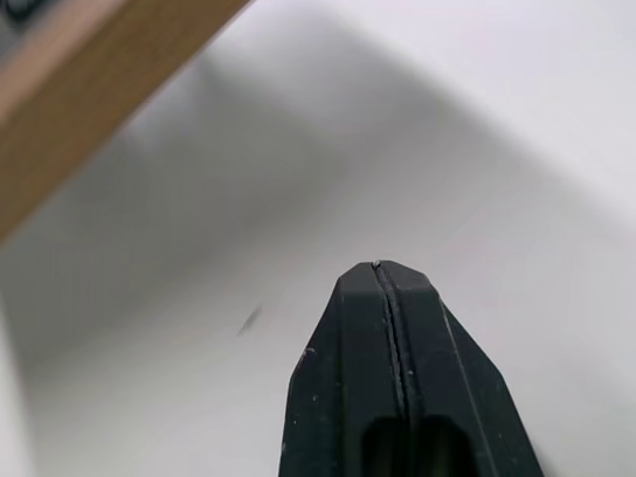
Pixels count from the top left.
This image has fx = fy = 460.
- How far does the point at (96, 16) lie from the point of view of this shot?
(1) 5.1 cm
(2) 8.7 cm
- (2) 8.7 cm
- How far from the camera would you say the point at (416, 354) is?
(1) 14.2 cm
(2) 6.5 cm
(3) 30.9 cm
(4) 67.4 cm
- (2) 6.5 cm
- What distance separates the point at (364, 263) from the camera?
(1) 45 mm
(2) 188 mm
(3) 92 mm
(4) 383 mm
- (3) 92 mm
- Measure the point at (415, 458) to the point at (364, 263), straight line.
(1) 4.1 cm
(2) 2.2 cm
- (1) 4.1 cm
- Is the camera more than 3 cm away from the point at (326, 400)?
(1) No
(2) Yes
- (2) Yes
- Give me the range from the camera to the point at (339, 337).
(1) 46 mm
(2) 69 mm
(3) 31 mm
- (2) 69 mm
